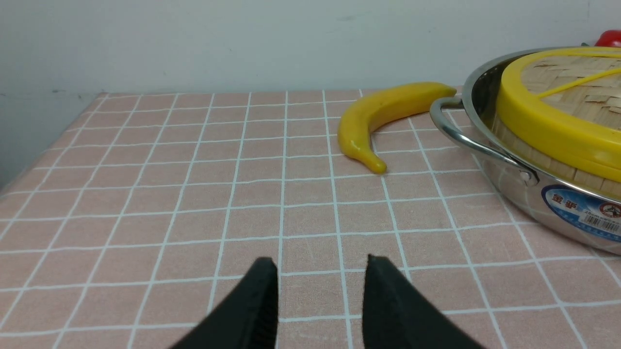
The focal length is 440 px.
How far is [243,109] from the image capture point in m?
0.531

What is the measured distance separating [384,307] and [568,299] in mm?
267

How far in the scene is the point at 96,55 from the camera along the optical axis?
21.85 inches

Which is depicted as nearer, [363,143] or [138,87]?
[363,143]

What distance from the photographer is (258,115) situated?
519mm

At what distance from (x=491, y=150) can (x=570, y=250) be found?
0.333 ft

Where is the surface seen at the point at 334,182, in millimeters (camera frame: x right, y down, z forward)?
(21, 2, 410)

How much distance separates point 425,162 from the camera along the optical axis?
0.432 meters

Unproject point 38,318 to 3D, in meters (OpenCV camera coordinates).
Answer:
(-0.184, 0.093, 0.295)

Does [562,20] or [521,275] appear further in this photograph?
[562,20]

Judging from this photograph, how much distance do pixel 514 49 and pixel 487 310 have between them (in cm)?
37.1

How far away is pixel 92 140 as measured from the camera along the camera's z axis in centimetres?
48.3

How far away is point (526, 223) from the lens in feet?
1.188

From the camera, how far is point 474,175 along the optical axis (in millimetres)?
415

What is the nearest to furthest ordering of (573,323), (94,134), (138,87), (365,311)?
(365,311) → (573,323) → (94,134) → (138,87)

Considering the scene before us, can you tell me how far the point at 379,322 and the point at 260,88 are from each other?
509 mm

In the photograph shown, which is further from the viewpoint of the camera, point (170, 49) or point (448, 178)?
point (170, 49)

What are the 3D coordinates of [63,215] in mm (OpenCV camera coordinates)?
(-214, 31, 381)

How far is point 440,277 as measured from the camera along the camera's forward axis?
0.318 m

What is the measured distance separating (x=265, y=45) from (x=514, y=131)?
0.323 m

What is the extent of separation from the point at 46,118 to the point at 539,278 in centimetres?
62.4

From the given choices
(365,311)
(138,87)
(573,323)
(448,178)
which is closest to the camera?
(365,311)

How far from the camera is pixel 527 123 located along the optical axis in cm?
32.5
